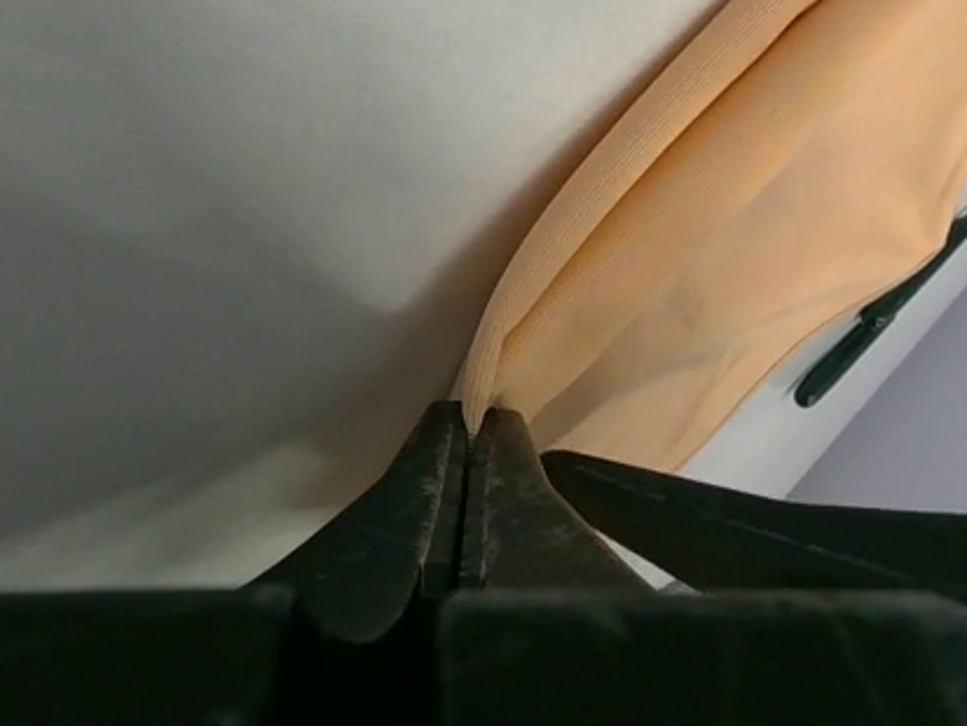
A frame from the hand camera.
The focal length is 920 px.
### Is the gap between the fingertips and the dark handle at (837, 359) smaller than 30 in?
yes

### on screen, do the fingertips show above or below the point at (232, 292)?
The fingertips appear below the point at (232, 292) in the image.

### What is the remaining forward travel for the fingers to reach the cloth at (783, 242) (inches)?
The cloth at (783, 242): 3.1 in.

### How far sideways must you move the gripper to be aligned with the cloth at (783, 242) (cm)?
Probably 7.4 cm to the right.

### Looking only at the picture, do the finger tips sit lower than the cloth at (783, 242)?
Yes.

